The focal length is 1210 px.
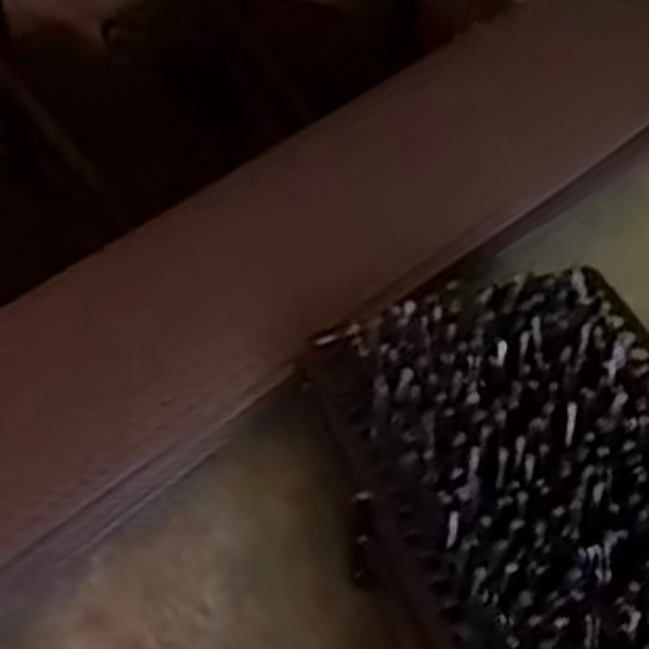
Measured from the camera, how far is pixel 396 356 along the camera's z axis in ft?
1.732

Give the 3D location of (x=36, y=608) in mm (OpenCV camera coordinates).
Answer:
(-124, 122, 521)

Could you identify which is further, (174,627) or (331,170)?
(331,170)

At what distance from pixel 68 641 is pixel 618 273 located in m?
0.358

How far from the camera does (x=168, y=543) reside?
0.546 metres

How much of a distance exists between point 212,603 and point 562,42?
0.491 metres

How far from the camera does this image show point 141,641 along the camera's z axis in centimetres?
51.0

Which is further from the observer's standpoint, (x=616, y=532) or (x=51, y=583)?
(x=51, y=583)

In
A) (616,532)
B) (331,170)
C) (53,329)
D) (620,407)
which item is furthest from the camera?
(331,170)

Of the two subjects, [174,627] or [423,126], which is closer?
[174,627]

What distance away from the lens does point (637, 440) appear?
466mm

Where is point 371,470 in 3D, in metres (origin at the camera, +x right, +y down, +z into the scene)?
(0.019, 0.059, 0.489)

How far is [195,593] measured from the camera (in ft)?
1.724

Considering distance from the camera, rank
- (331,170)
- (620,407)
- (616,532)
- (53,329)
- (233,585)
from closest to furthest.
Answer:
1. (616,532)
2. (620,407)
3. (233,585)
4. (53,329)
5. (331,170)

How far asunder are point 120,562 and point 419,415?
0.156 m

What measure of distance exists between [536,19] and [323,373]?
0.400 meters

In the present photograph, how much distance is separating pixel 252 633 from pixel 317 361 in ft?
0.417

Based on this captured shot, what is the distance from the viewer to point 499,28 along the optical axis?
85.1 centimetres

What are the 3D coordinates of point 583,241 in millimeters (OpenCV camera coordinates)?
(147, -47, 687)

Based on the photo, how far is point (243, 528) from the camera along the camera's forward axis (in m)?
0.556

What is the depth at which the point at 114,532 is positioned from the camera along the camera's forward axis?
0.549 meters

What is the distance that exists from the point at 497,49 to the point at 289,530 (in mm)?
421

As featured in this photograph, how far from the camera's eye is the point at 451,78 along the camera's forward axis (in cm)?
82.4
